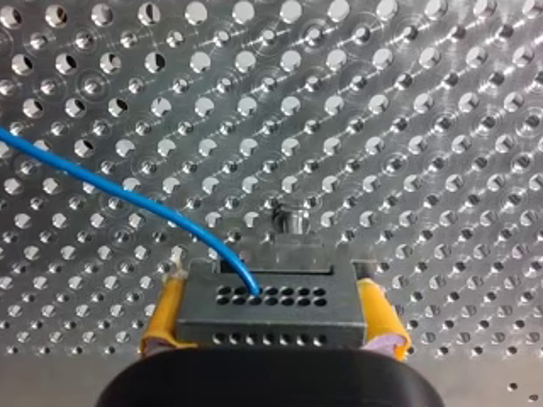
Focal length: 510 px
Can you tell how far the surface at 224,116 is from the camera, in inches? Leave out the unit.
9.5
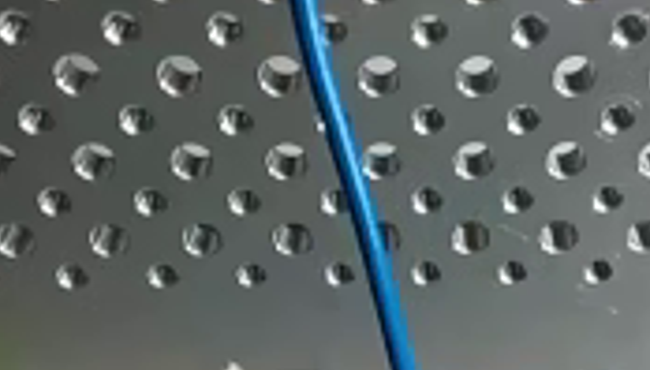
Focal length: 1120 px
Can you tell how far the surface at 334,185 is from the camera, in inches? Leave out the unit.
9.7
